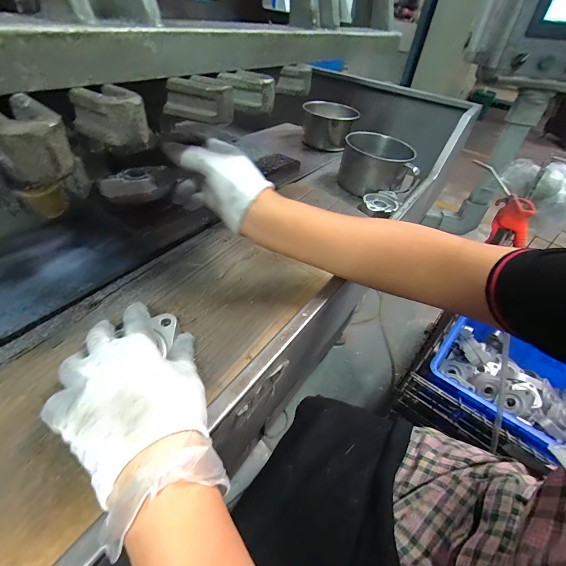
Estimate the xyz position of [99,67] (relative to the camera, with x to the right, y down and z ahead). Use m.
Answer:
(-0.119, -0.140, 0.201)

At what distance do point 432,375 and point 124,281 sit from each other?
709 millimetres

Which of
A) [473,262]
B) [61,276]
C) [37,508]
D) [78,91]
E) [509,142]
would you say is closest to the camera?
[78,91]

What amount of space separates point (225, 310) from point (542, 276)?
0.307 metres

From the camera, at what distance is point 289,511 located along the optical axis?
507 mm

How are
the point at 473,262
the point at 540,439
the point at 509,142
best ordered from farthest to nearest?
1. the point at 509,142
2. the point at 540,439
3. the point at 473,262

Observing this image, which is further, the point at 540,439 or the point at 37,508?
the point at 540,439

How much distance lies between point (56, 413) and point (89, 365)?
0.036 meters

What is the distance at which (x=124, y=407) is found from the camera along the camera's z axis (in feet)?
0.670

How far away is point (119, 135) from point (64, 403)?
0.188 m

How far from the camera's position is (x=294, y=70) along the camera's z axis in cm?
34.0

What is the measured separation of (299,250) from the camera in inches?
12.95

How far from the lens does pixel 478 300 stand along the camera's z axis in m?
0.329

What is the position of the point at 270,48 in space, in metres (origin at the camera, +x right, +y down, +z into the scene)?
(-0.013, -0.237, 0.314)

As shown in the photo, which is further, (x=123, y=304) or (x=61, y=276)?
(x=61, y=276)

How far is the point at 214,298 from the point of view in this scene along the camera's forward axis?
0.366m

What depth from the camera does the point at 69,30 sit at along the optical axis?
17.9 centimetres

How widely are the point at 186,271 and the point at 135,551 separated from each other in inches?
10.27

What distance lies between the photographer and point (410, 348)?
4.665 ft

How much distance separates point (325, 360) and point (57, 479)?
1.155 m

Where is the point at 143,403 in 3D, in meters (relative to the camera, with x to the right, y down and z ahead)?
(-0.093, 0.080, 0.206)

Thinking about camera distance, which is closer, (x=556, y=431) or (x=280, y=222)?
(x=280, y=222)

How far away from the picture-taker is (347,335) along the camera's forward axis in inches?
56.74
